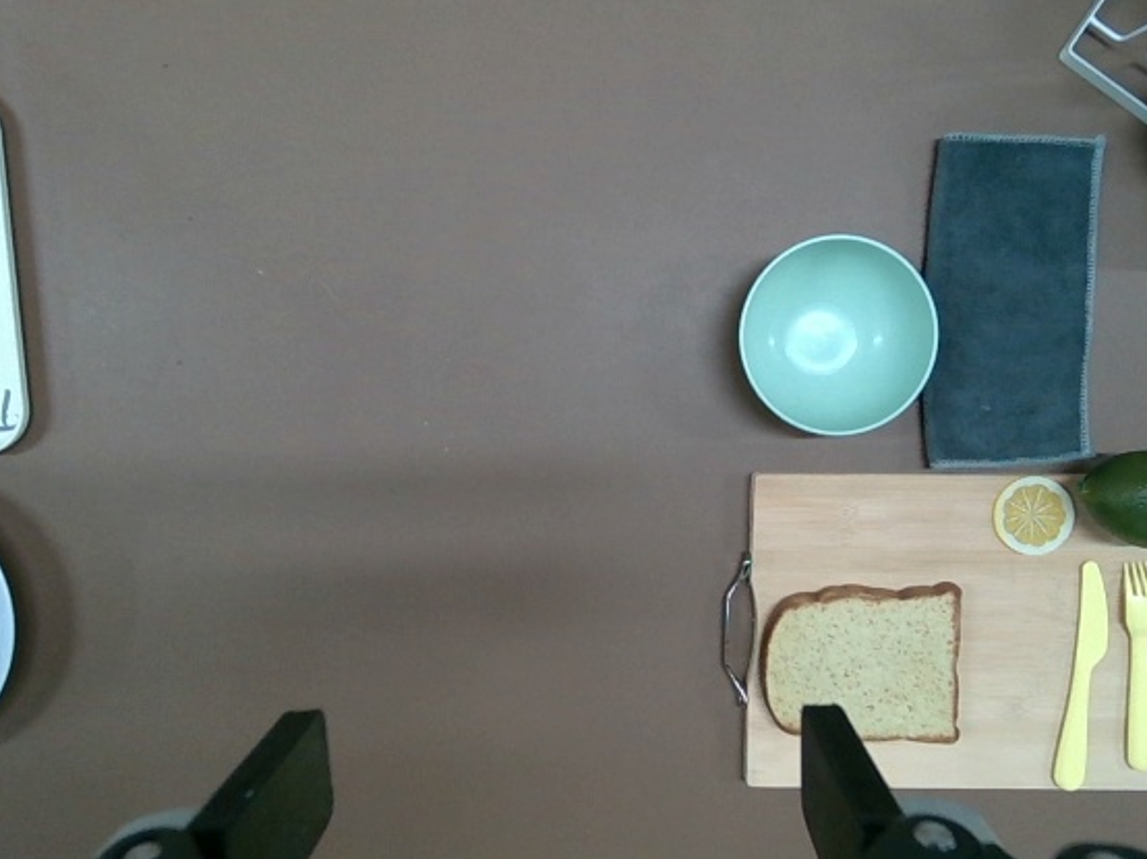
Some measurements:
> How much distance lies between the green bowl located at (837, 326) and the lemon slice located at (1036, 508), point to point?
Roughly 19.8 centimetres in a straight line.
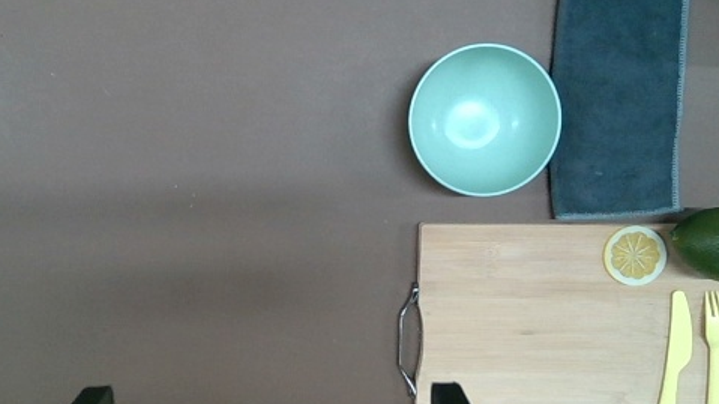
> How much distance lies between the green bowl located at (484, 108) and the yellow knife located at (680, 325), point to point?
Roughly 28.6 centimetres in a straight line.
